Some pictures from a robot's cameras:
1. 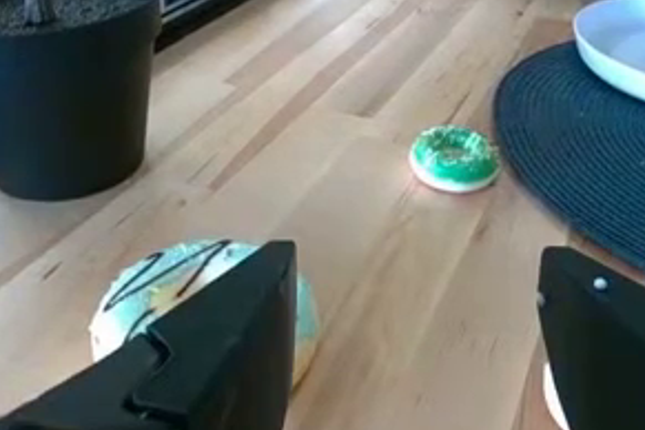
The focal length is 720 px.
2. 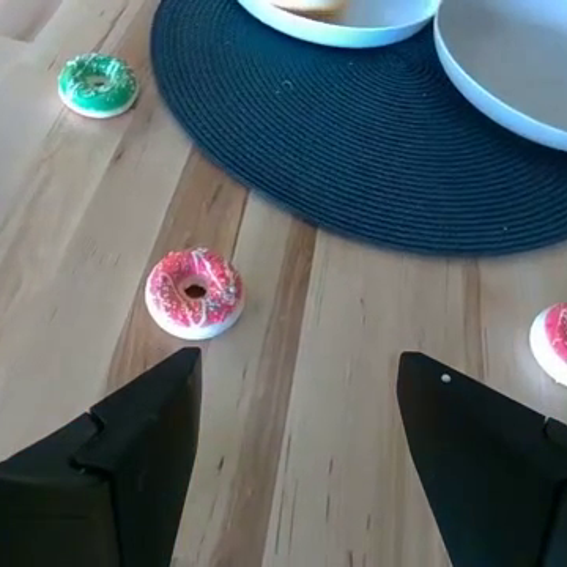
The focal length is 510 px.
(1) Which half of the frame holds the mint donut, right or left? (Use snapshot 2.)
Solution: Left
